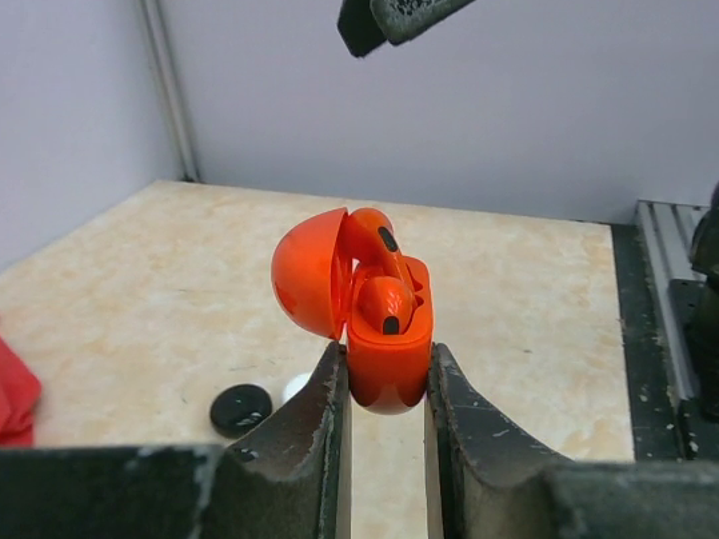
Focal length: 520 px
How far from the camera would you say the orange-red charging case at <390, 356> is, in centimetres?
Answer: ~11.1 centimetres.
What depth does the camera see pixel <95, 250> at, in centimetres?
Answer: ~68.4 centimetres.
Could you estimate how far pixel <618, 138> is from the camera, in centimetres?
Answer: ~68.0 centimetres.
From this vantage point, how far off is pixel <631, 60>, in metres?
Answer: ~0.629 metres.
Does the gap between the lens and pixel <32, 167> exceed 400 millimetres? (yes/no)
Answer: Yes.
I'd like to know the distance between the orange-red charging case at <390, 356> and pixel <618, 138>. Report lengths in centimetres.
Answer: ~69.0 centimetres.
